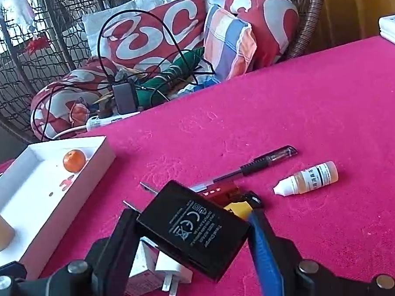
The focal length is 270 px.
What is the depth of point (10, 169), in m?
0.459
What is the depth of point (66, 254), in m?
0.282
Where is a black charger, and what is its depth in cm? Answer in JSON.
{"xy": [193, 236], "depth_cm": 10.6}
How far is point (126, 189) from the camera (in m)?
0.344
